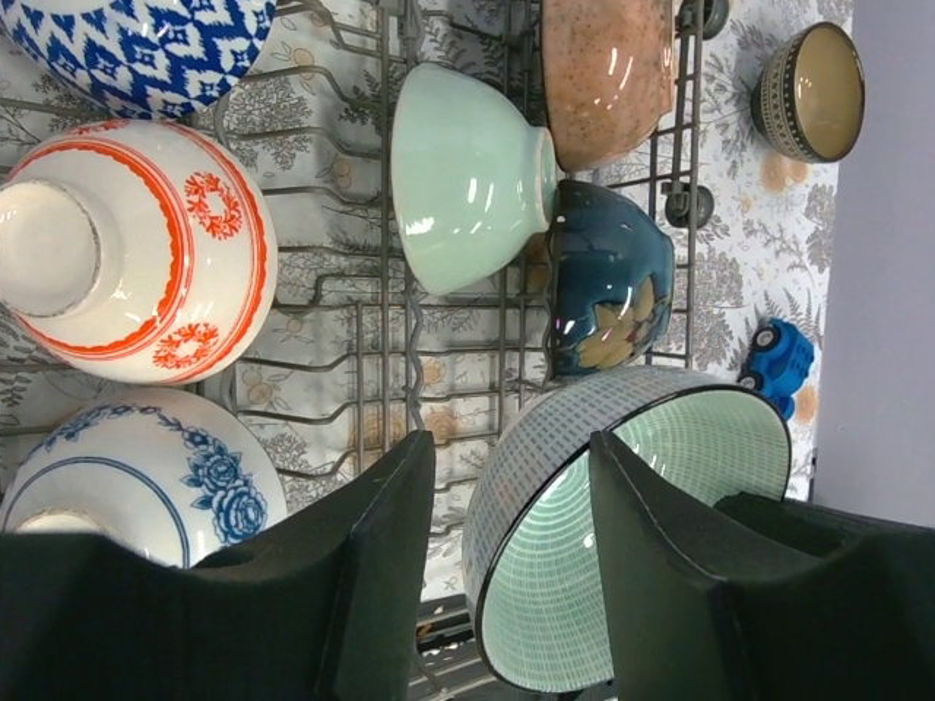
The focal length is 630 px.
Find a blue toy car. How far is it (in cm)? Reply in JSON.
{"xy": [780, 357], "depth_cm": 56.8}
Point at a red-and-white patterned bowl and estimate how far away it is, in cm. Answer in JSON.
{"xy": [126, 251], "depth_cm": 22.1}
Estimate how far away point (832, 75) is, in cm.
53.2
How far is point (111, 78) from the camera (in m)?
0.24
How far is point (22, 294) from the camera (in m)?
0.22
